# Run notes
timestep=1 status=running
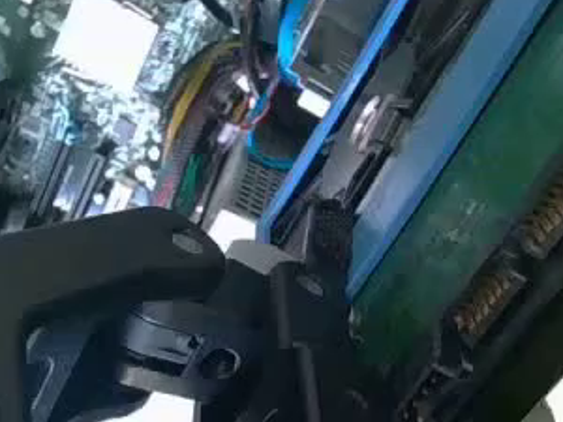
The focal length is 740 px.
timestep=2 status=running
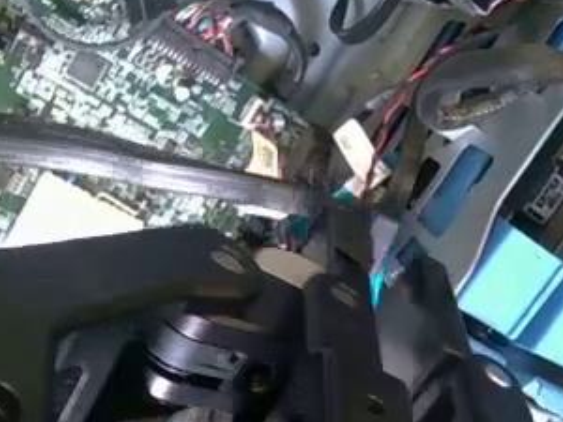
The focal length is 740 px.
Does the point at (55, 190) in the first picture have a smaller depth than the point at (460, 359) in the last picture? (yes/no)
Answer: no
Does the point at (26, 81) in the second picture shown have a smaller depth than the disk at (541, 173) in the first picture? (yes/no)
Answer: no
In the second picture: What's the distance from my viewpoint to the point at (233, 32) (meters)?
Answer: about 0.298 m
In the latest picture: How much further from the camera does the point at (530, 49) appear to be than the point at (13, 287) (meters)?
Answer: about 0.054 m
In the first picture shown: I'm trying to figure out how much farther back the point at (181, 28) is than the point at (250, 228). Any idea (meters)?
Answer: about 0.112 m
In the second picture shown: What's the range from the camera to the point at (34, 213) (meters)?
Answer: about 0.301 m
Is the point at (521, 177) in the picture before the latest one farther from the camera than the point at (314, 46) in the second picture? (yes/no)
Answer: no
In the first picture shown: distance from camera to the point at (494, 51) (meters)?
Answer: about 0.123 m
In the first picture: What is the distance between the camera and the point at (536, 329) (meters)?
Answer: about 0.099 m
